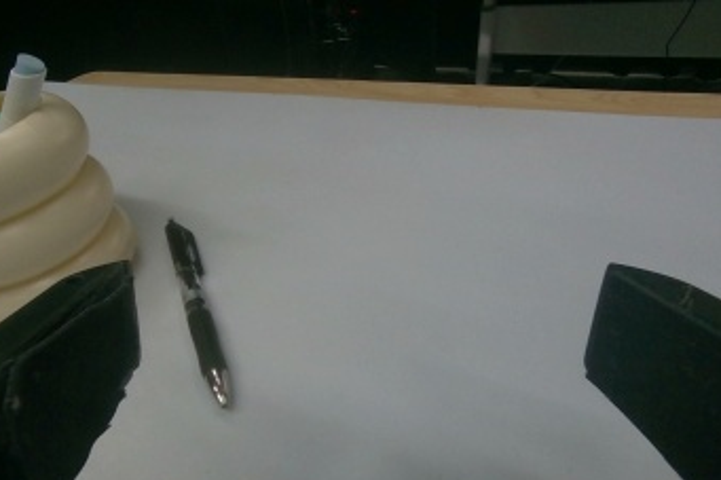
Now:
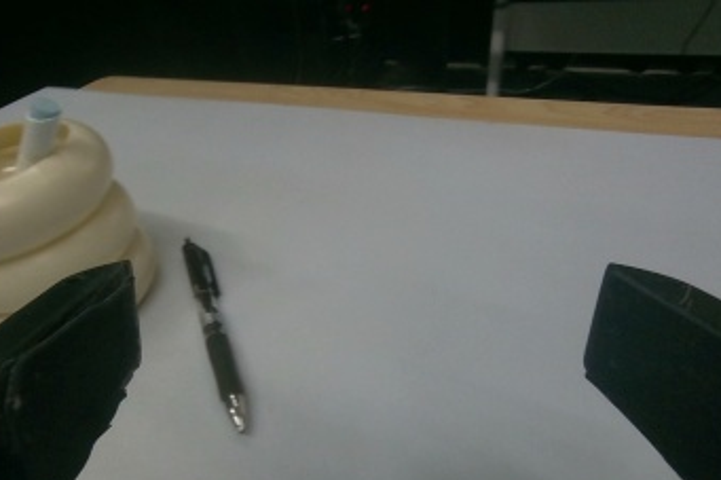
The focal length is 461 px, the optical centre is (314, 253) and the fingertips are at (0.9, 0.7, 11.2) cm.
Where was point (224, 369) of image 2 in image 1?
[206, 345]
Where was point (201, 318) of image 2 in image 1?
[184, 294]
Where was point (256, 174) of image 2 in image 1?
[242, 157]
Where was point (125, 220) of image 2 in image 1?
[102, 197]
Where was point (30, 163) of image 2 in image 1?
[1, 130]
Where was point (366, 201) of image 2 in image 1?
[354, 183]
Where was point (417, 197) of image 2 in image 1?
[406, 178]
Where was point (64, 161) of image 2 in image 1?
[38, 129]
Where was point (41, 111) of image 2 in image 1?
[27, 67]
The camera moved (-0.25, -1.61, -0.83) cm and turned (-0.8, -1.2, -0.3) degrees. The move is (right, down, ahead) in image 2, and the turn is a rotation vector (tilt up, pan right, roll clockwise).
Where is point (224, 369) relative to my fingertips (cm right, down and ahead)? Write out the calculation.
Same point in image 1: (206, 345)
Lens distortion: small
With the camera's turn undone = (206, 345) rotated by (0.8, 1.2, 0.3) degrees = (216, 337)
Disparity in y = 337 − 369 = -32 px
Pixels from centre = 337 − 253 = 84 px
Depth = (focal length × move down − pixels from centre × move ahead) ÷ disparity = (461 × (-1.61) − 84 × (-0.83)) ÷ (-32) = (-742.21 − (-69.72)) ÷ (-32) = -672.49 ÷ (-32) = 21.0 cm
Right of the camera = (x − centre x) × depth ÷ focal length = (224 − 314) × 21.0 ÷ 461 = -4.1 cm
Down from the camera = (y − centre y) × depth ÷ focal length = (369 − 253) × 21.0 ÷ 461 = 5.3 cm
From the fingertips = (right, down, depth) − fingertips = (-4.1, 5.3, 21.0) − (0.9, 0.7, 11.2) = (-5.0, 4.6, 9.8) cm
Between the fingers? no
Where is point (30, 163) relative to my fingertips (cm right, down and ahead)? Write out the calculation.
Same point in image 1: (1, 130)
Lens distortion: small
With the camera's turn undone = (1, 130) rotated by (0.8, 1.2, 0.3) degrees = (14, 123)
Disparity in y = 123 − 163 = -40 px
Pixels from centre = 123 − 253 = -130 px
Depth = (focal length × move down − pixels from centre × move ahead) ÷ disparity = (461 × (-1.61) − (-130) × (-0.83)) ÷ (-40) = (-742.21 − 107.9) ÷ (-40) = -850.11 ÷ (-40) = 21.3 cm
Right of the camera = (x − centre x) × depth ÷ focal length = (30 − 314) × 21.3 ÷ 461 = -13.1 cm
Down from the camera = (y − centre y) × depth ÷ focal length = (163 − 253) × 21.3 ÷ 461 = -4.2 cm
From the fingertips = (right, down, depth) − fingertips = (-13.1, -4.2, 21.3) − (0.9, 0.7, 11.2) = (-14.0, -4.9, 10.1) cm
Between the fingers? no
